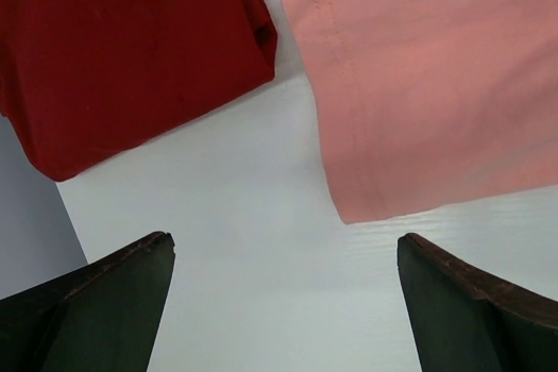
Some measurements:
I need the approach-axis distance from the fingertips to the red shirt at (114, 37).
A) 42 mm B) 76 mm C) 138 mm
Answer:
C
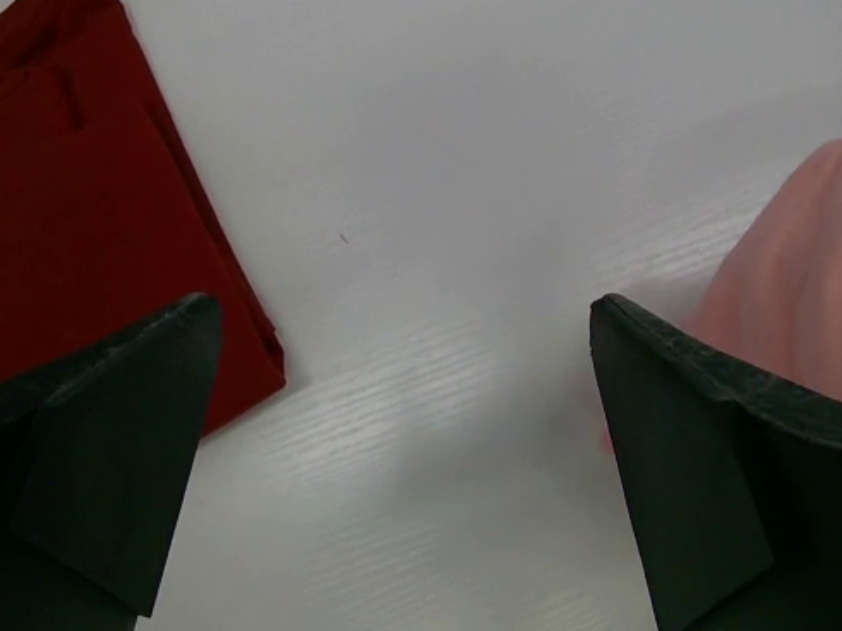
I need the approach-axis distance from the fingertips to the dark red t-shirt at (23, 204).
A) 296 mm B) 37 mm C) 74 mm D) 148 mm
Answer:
D
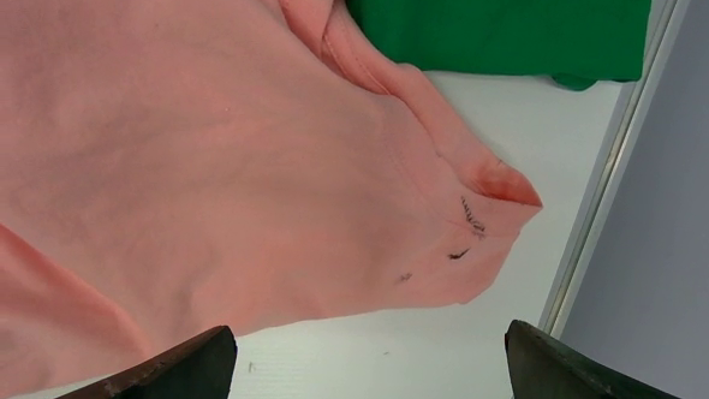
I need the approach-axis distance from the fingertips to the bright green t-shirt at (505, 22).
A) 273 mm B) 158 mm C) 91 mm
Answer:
B
